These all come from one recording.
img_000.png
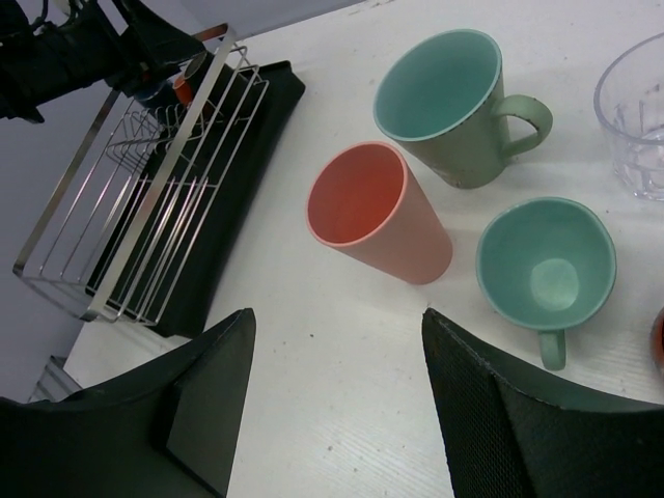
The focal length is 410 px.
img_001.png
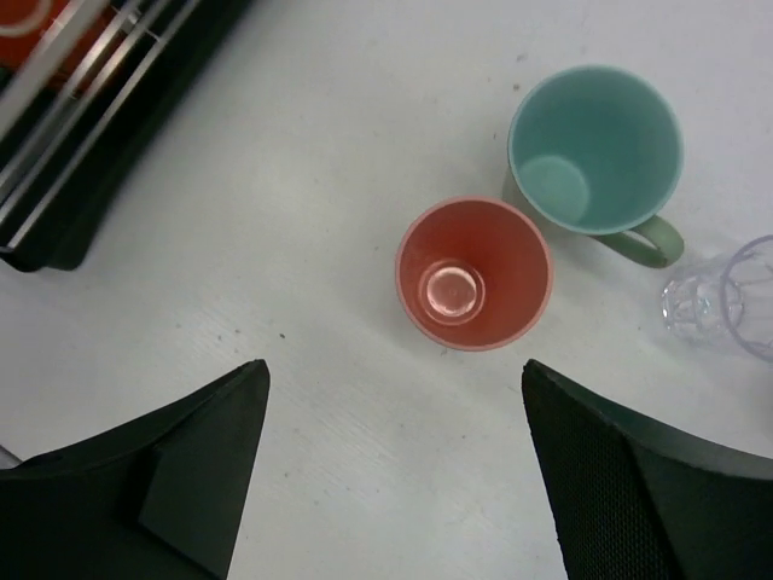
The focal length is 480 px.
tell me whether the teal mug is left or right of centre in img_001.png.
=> Right.
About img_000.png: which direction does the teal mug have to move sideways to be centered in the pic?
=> Left.
